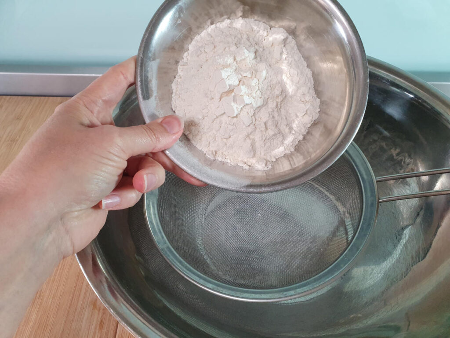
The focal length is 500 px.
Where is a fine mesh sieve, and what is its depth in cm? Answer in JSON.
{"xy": [264, 232], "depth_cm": 46.9}
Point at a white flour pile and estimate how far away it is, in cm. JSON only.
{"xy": [244, 93], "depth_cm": 37.9}
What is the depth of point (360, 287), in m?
0.425
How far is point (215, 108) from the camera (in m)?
0.383
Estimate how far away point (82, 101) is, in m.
0.390
